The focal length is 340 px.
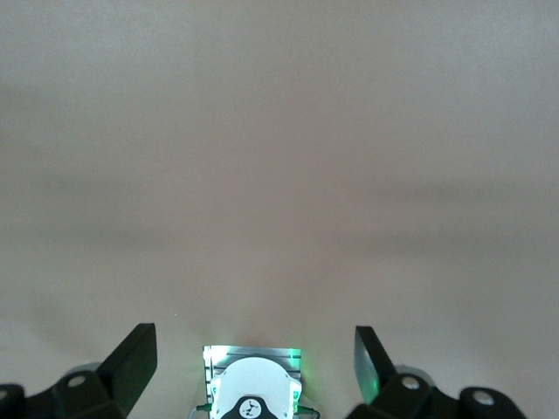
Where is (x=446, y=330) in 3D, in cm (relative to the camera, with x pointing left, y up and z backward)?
(-32.2, -23.3, -65.4)

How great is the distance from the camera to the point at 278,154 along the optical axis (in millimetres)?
545

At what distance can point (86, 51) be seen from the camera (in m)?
0.498

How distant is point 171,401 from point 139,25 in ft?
2.403

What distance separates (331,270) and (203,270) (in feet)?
0.766

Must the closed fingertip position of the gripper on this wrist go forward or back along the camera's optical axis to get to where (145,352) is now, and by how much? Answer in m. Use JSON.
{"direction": "back", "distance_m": 0.026}

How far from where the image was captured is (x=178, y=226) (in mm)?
592

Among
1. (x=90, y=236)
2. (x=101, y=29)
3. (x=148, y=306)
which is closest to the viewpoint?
(x=101, y=29)

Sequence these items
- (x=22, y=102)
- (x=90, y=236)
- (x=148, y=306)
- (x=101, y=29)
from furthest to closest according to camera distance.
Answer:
(x=148, y=306) → (x=90, y=236) → (x=22, y=102) → (x=101, y=29)

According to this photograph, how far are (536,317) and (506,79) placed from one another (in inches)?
17.70

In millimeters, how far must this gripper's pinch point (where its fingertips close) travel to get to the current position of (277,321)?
517

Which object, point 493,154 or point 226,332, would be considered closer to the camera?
point 493,154

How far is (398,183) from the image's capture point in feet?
1.828

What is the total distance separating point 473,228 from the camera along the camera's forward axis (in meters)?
0.581

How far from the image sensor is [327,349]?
677 mm

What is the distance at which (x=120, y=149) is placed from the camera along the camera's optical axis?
54.8 centimetres

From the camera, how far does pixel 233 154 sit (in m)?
0.546

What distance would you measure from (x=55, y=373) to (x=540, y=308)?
0.989 m

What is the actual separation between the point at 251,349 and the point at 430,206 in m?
0.439

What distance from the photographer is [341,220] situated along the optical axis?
1.908 ft

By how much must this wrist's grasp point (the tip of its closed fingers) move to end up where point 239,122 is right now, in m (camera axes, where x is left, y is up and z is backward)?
(0.055, 0.198, -0.365)

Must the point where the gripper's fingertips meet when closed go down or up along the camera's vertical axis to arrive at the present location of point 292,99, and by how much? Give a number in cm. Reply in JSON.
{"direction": "up", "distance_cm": 23.0}

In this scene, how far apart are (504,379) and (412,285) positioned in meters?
0.310

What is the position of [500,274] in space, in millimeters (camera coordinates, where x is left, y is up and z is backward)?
(-399, -116, -610)

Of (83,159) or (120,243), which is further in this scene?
(120,243)

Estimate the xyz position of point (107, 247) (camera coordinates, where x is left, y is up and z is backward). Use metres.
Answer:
(0.316, -0.067, -0.610)
